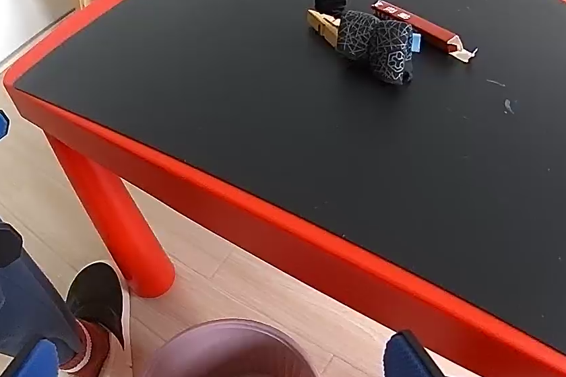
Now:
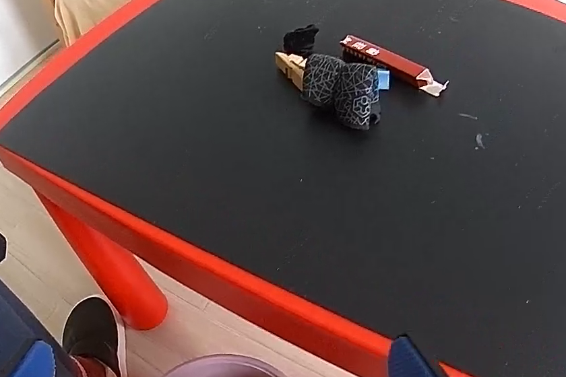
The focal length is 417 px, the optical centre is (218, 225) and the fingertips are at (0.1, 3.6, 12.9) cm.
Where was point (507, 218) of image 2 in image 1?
[536, 180]
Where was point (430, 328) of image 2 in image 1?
[468, 277]
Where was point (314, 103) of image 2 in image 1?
[349, 56]
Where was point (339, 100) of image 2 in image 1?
[374, 54]
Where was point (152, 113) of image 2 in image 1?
[180, 62]
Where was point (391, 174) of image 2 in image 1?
[424, 130]
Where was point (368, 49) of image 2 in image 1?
[399, 13]
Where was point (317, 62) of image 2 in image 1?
[352, 17]
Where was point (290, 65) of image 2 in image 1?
[323, 22]
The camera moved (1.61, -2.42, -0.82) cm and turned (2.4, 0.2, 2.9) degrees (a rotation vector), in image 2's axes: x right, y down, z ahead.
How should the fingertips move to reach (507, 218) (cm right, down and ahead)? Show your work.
Same point in image 1: (536, 180)
Lens distortion: too large to triangulate
Estimated depth ≈ 20.2 cm
Right of the camera ≈ 17.0 cm
Down from the camera ≈ -0.4 cm
From the fingertips = (right, down, depth) - fingertips = (17.0, -0.4, 20.2) - (0.1, 3.6, 12.9) = (16.9, -4.0, 7.3) cm
Between the fingers? no
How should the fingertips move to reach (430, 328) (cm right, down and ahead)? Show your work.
Same point in image 1: (468, 277)
Lens distortion: too large to triangulate
Estimated depth ≈ 17.9 cm
Right of the camera ≈ 10.3 cm
Down from the camera ≈ 5.0 cm
From the fingertips = (right, down, depth) - fingertips = (10.3, 5.0, 17.9) - (0.1, 3.6, 12.9) = (10.2, 1.4, 5.0) cm
Between the fingers? no
